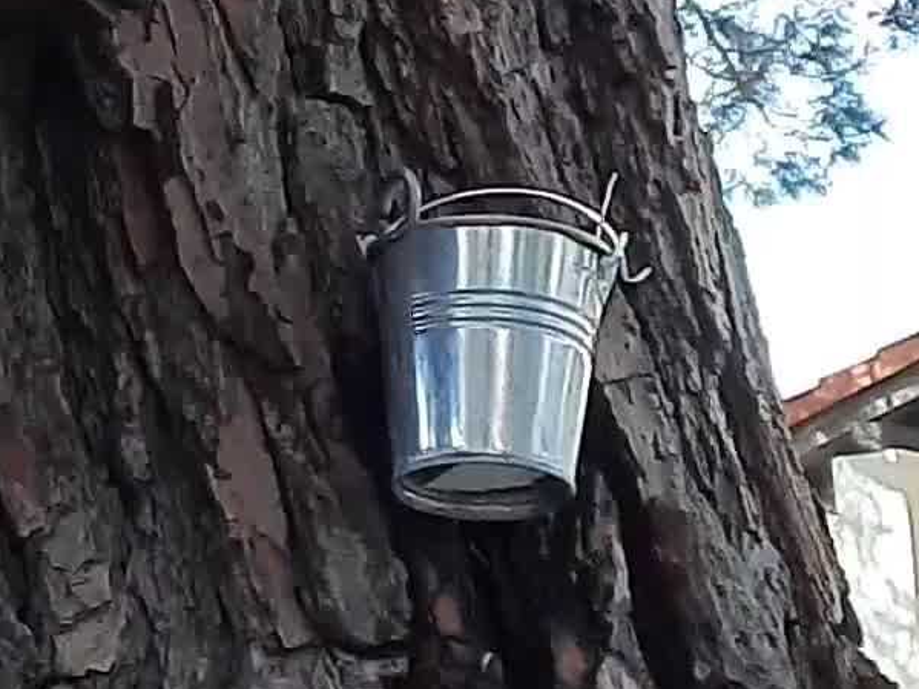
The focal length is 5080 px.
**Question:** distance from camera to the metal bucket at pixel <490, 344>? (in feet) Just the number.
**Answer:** 3.9

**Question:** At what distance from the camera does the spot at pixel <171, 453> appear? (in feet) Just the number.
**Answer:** 4.0

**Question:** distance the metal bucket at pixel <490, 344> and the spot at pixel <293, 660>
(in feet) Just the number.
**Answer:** 0.3

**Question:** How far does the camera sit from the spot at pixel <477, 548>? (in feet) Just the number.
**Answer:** 4.0

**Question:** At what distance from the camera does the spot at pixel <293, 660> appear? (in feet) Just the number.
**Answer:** 3.9

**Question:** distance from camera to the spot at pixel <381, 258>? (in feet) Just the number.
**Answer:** 4.0

